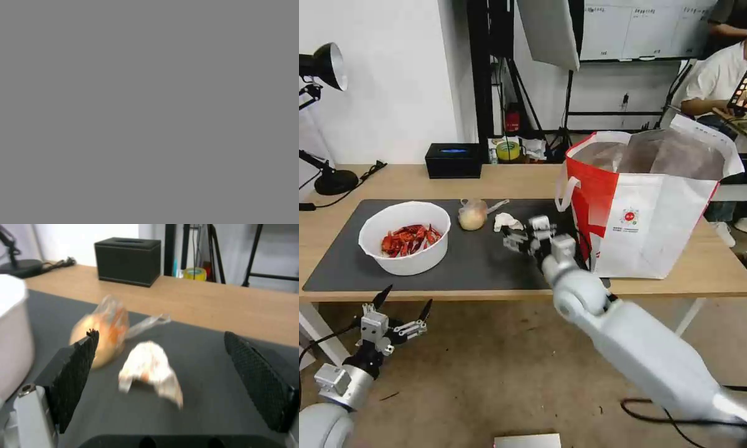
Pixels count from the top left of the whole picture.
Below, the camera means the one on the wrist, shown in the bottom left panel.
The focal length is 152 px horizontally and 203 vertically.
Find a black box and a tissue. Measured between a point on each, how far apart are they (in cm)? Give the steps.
Black box: at (128, 261), depth ~ 48.1 cm
Tissue: at (149, 370), depth ~ 19.8 cm
Offset in the image plane ~ 22.2 cm
Depth offset = 48.1 - 19.8 = 28.3 cm
Distance = sqrt(offset in the image plane**2 + depth offset**2) = sqrt(22.2**2 + 28.3**2) = 36.0 cm
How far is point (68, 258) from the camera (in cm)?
66.4
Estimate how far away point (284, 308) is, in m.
0.40
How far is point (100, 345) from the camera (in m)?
0.23
